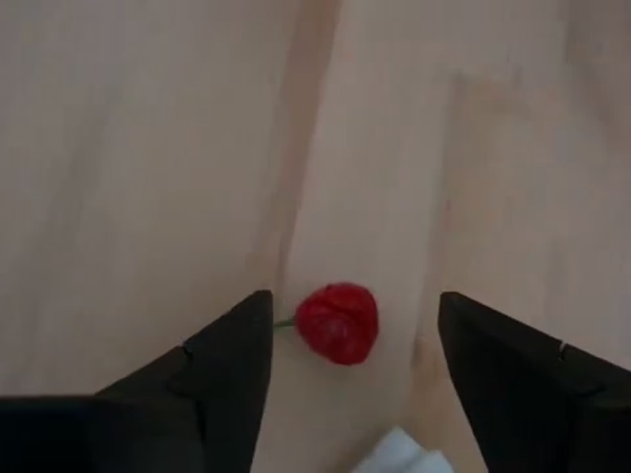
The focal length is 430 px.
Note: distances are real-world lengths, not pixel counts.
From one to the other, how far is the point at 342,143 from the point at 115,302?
0.308 ft

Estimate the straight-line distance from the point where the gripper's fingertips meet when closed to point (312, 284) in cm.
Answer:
3.9

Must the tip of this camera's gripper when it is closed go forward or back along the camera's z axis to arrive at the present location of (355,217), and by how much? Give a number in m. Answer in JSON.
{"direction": "forward", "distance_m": 0.044}

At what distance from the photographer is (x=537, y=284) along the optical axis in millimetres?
164

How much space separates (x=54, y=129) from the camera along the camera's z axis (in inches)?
5.40

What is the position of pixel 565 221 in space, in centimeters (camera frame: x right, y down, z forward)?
(10.2, -0.6, 17.1)

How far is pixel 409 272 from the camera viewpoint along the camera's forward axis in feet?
0.506

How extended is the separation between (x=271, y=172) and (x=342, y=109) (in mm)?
37

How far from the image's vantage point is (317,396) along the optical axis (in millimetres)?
141

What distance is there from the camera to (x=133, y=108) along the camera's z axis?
0.469 feet

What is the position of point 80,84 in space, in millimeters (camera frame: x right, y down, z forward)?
(-78, -50, 141)

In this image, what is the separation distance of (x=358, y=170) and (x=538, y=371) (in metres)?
0.102

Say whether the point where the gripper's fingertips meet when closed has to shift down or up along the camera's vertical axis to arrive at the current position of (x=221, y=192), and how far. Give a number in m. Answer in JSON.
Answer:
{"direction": "up", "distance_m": 0.035}

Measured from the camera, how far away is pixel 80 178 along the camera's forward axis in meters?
0.137

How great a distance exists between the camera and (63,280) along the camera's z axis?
131 millimetres

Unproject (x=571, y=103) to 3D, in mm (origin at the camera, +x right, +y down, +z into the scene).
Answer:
(109, -57, 180)

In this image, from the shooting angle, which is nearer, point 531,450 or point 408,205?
point 531,450

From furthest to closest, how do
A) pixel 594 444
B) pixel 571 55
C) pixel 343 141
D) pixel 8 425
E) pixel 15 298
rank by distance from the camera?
1. pixel 571 55
2. pixel 343 141
3. pixel 15 298
4. pixel 594 444
5. pixel 8 425

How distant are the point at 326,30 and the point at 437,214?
0.267 feet

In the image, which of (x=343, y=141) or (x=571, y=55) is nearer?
(x=343, y=141)

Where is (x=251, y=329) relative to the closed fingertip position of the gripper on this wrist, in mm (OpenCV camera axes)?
(-23, -2, -28)

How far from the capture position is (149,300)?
13.5 centimetres

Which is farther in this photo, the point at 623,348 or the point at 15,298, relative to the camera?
the point at 623,348

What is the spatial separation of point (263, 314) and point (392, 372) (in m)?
0.075

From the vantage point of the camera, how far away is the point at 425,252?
6.17 inches

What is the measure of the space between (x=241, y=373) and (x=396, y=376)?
0.288 ft

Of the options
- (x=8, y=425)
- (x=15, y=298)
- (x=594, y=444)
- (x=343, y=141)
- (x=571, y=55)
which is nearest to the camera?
(x=8, y=425)
